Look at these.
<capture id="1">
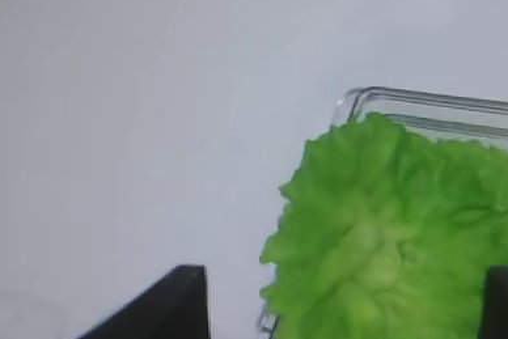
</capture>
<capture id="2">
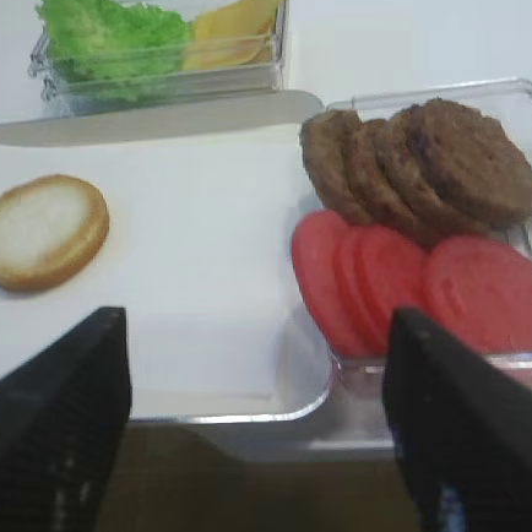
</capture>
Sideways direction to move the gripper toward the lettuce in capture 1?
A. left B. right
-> B
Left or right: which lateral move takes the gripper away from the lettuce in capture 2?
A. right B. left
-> A
